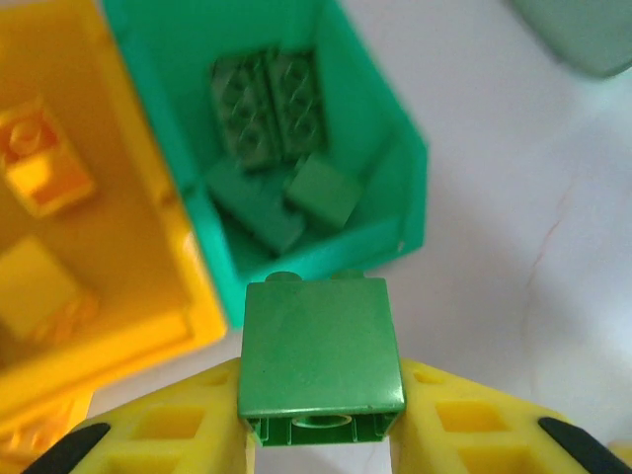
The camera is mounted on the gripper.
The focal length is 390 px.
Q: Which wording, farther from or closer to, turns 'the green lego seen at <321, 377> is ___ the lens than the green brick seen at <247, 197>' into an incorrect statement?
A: Farther from.
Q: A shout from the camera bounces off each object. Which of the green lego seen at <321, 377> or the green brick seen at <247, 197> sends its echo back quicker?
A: The green lego.
